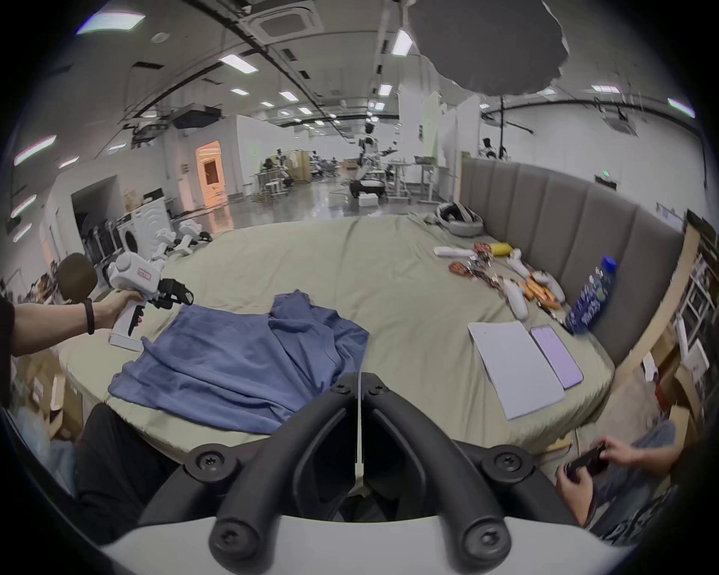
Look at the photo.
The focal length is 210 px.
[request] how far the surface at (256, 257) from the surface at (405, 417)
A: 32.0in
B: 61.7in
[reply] A
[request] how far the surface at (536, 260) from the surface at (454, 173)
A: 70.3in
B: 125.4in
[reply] B
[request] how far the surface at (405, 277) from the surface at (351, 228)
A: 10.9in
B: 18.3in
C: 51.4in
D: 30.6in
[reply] B
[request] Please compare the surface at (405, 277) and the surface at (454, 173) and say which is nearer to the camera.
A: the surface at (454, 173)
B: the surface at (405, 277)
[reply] B
